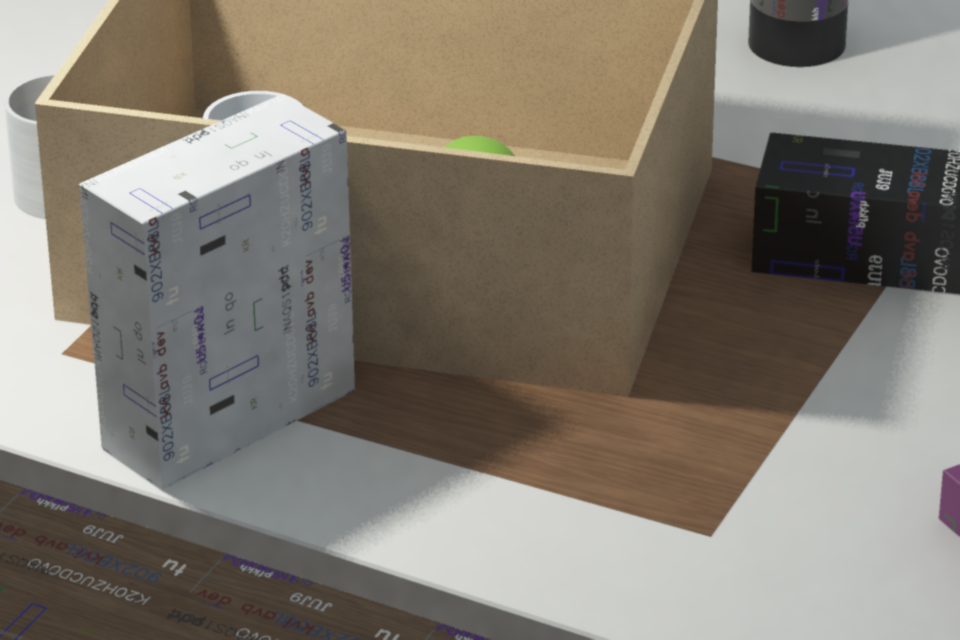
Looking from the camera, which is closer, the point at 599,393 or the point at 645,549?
the point at 645,549

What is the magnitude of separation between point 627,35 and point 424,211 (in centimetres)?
30.3

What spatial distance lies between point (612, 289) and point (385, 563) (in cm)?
24.5

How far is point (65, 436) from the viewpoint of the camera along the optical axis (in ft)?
7.140

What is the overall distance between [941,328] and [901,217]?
3.17 inches

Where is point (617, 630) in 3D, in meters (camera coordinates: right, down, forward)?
(0.082, 0.186, 2.006)

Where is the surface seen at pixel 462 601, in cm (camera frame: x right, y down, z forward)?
(-1.1, 17.1, 203.9)

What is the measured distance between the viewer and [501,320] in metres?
2.200

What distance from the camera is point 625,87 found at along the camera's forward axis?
2424mm

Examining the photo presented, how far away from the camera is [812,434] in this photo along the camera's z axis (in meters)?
2.174

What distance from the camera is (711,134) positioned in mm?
2428

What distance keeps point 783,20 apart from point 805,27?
0.018m

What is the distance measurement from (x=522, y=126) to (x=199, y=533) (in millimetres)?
488

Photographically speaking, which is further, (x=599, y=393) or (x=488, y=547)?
(x=599, y=393)

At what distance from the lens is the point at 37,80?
7.911 feet

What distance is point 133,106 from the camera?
237.7cm

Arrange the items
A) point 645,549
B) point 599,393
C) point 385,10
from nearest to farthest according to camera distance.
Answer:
point 645,549 < point 599,393 < point 385,10

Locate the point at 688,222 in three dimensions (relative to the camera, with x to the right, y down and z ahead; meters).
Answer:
(0.148, -0.069, 2.373)

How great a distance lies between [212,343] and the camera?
2101 millimetres

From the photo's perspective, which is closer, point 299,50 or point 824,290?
point 824,290

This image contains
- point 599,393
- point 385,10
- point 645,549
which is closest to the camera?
point 645,549

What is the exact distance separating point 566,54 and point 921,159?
0.274 meters

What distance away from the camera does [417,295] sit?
220.5 cm
